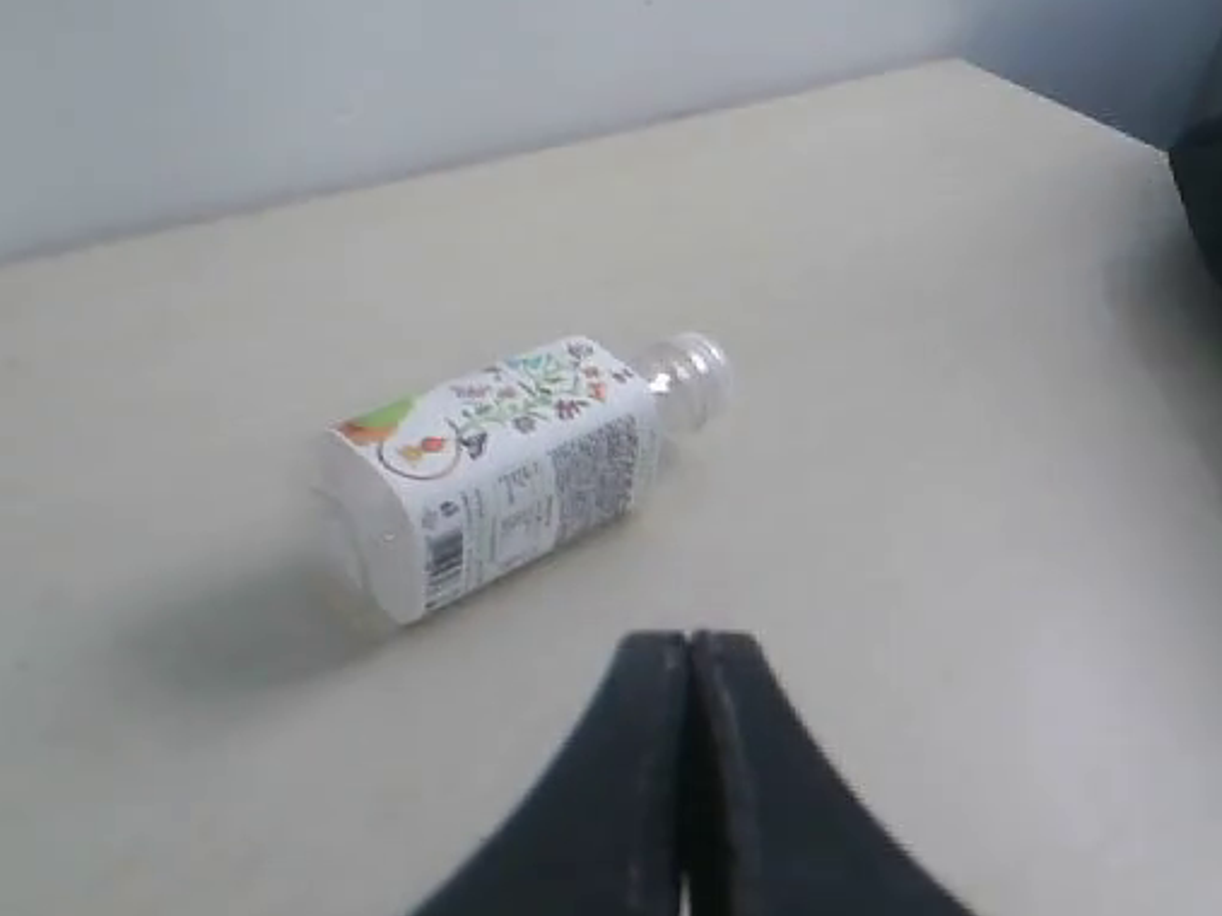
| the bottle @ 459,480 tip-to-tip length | 17.1 centimetres |
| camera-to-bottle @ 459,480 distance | 38.6 centimetres |
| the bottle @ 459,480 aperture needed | 6.9 centimetres |
